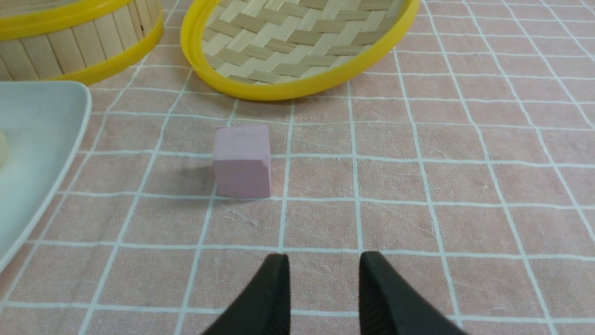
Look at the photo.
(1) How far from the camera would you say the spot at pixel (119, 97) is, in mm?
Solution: 360
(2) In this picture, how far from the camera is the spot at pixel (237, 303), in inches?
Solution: 3
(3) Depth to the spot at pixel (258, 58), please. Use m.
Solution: 0.39
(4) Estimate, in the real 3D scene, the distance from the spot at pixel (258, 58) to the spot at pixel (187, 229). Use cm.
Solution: 19
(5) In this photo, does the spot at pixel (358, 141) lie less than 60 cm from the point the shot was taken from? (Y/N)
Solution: Y
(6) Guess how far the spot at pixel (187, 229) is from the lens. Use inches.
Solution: 10
